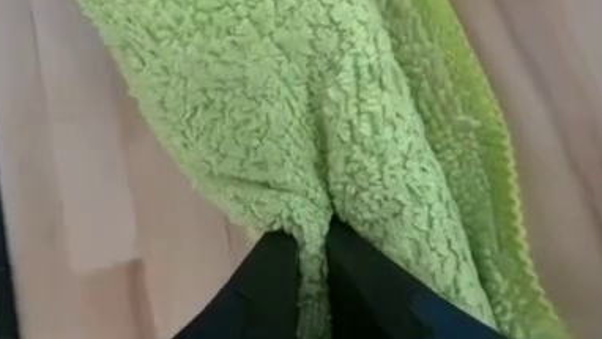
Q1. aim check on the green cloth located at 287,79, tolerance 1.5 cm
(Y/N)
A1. N

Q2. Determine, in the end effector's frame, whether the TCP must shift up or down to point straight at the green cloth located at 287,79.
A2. up

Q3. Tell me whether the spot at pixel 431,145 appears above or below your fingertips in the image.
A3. above

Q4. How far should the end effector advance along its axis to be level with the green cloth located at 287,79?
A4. approximately 1.2 cm

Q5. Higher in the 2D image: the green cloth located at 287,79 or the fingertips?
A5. the green cloth located at 287,79

